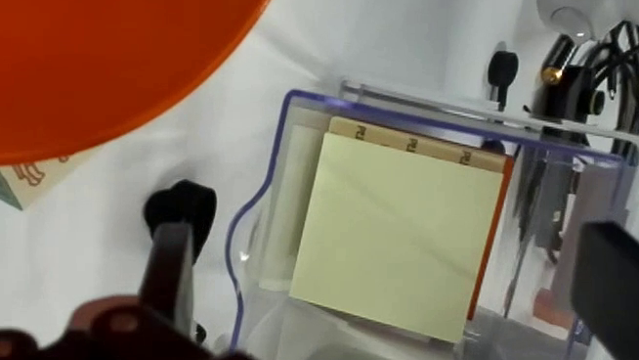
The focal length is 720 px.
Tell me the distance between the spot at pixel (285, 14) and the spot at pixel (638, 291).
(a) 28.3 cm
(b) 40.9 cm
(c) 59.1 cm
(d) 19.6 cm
d
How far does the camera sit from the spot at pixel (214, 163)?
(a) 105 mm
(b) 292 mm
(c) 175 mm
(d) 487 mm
b
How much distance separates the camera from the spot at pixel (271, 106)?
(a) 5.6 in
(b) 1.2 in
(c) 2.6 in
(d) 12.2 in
d
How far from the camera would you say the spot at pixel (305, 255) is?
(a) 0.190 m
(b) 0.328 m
b
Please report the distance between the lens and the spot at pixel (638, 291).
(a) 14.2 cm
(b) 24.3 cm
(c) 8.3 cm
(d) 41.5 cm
a
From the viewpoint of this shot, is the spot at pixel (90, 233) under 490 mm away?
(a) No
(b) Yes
b
